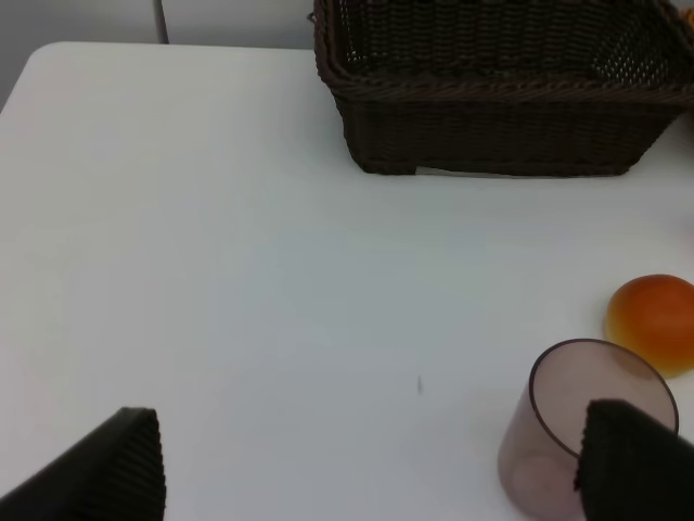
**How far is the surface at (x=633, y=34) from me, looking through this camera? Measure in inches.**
About 22.7 inches

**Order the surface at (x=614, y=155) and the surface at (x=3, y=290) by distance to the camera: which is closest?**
The surface at (x=3, y=290)

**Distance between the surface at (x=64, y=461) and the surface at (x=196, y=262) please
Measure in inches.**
About 15.1 inches

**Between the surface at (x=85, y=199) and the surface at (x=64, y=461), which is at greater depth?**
The surface at (x=85, y=199)

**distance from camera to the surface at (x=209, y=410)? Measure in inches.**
About 15.8 inches

